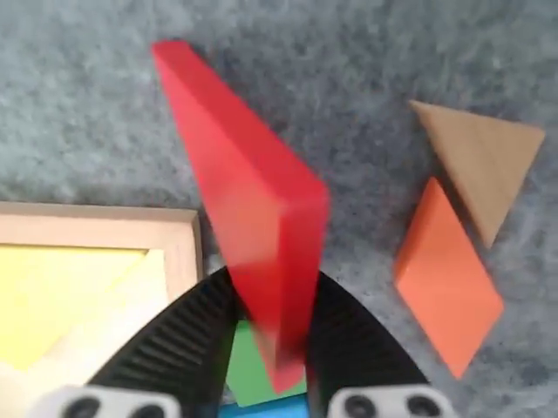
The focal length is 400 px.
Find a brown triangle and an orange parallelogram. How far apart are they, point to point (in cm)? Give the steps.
Brown triangle: at (485, 151), depth ~ 10.2 cm
Orange parallelogram: at (446, 278), depth ~ 11.8 cm
Difference in the image plane ~ 3.6 cm
Depth difference = 11.8 - 10.2 = 1.6 cm
Straight-line distance = sqrt(difference in the image plane**2 + depth difference**2) = sqrt(3.6**2 + 1.6**2) = 3.9 cm
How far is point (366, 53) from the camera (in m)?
0.10
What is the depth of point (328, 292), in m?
0.11
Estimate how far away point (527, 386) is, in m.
0.14
